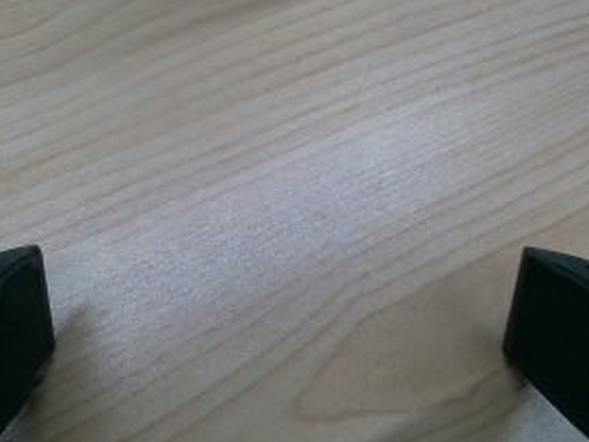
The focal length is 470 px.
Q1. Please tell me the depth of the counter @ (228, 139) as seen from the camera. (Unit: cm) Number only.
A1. 12.0

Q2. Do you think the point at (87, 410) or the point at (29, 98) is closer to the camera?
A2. point at (87, 410)

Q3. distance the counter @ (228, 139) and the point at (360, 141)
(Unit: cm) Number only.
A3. 3.4

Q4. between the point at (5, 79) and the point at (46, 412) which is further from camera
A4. point at (5, 79)

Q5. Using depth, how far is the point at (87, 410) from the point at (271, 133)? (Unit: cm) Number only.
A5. 7.8

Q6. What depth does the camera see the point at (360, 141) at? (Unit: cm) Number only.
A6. 12.5

